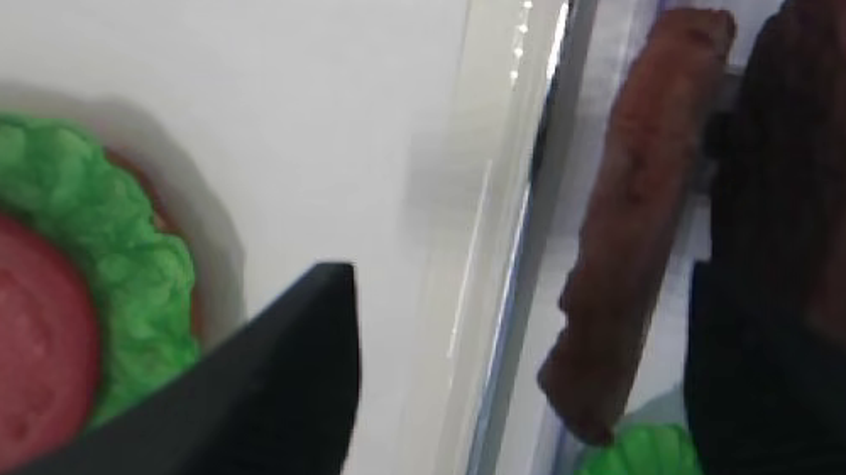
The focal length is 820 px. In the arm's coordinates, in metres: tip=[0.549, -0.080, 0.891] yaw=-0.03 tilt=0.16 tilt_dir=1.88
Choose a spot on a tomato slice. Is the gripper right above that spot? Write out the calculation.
Tomato slice: at (39, 340)
Going straight down, the gripper lands at: (540, 151)
Error right in the picture ≈ -0.121 m
Error up in the picture ≈ -0.042 m
Picture right, in the arm's axes = (cos(yaw), sin(yaw)) = (cos(-0.03), sin(-0.03)) = (1.000, -0.030)
Picture up, in the arm's axes = (-sin(yaw), cos(yaw)) = (0.030, 1.000)
Move = error right × picture right + error up × picture up = -0.121 × (1.000, -0.030) + (-0.042) × (0.030, 1.000) = (-0.122, -0.038) m
Goal = tip + move = (0.549, -0.080) + (-0.122, -0.038) = (0.427, -0.118) m
Length of the move = √((-0.122)² + (-0.038)²) = 0.128 m
Lined up (within 0.02 m)? 0.128 ≥ 0.02, so no
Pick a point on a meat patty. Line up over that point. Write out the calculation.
Meat patty: at (672, 83)
Going straight down, the gripper lands at: (540, 151)
Error right in the picture ≈ 0.025 m
Error up in the picture ≈ 0.031 m
Picture right, in the arm's axes = (cos(yaw), sin(yaw)) = (cos(-0.03), sin(-0.03)) = (1.000, -0.030)
Picture up, in the arm's axes = (-sin(yaw), cos(yaw)) = (0.030, 1.000)
Move = error right × picture right + error up × picture up = 0.025 × (1.000, -0.030) + 0.031 × (0.030, 1.000) = (0.026, 0.030) m
Goal = tip + move = (0.549, -0.080) + (0.026, 0.030) = (0.575, -0.050) m
Length of the move = √(0.026² + 0.030²) = 0.040 m
Lined up to begin with (within 0.02 m)? 0.040 ≥ 0.02, so no
